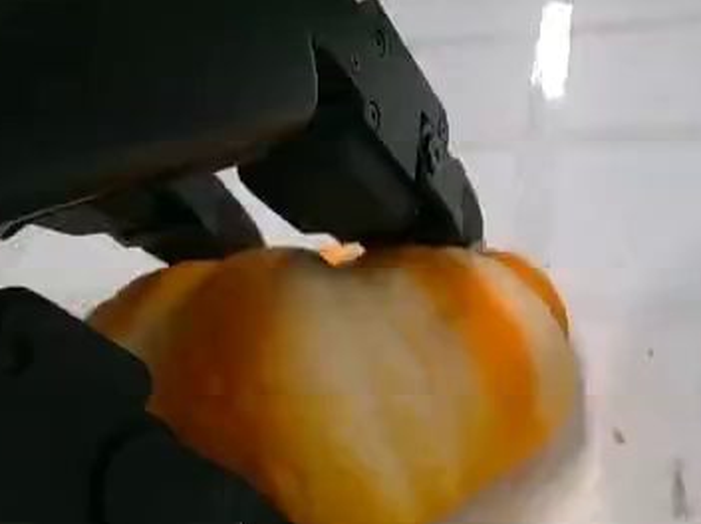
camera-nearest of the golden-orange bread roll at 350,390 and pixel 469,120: golden-orange bread roll at 350,390
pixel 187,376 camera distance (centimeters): 12.8
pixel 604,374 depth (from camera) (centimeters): 17.4
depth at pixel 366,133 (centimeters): 11.7
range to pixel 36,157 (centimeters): 6.4
